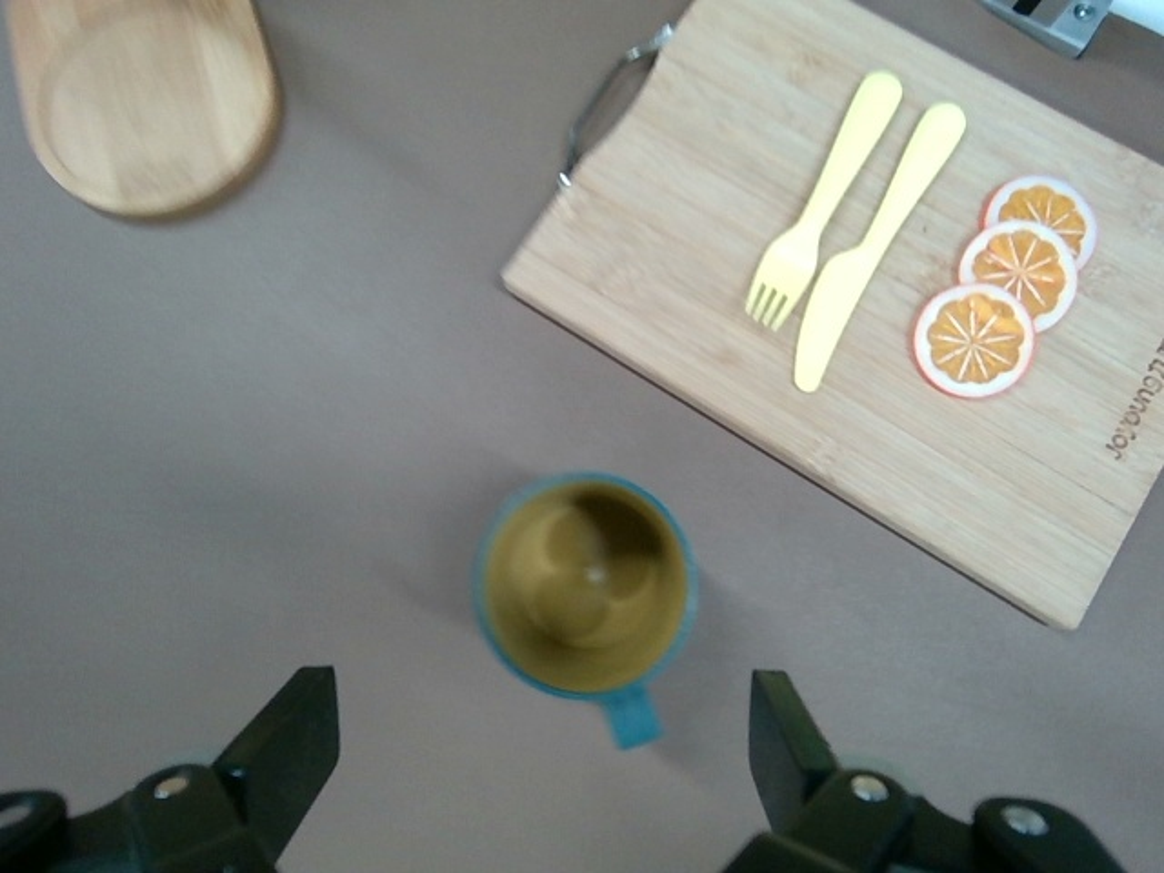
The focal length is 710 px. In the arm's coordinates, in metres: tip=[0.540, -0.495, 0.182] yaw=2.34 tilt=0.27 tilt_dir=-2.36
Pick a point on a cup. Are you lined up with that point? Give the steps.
Cup: at (586, 586)
Where the gripper would land: (570, 638)
Error right in the image ≈ 0.008 m
Error up in the image ≈ 0.026 m
Image right, in the arm's axes = (cos(yaw), sin(yaw)) = (cos(2.34), sin(2.34)) = (-0.696, 0.718)
Image up, in the arm's axes = (-sin(yaw), cos(yaw)) = (-0.718, -0.696)
Move = error right * image right + error up * image up = 0.008 * (-0.696, 0.718) + 0.026 * (-0.718, -0.696) = (-0.024, -0.012) m
Target = tip + move = (0.540, -0.495) + (-0.024, -0.012) = (0.516, -0.507) m
Distance to move = sqrt((-0.024)^2 + (-0.012)^2) = 0.027 m
Lined up (within 0.02 m)? 0.027 >= 0.02, so no
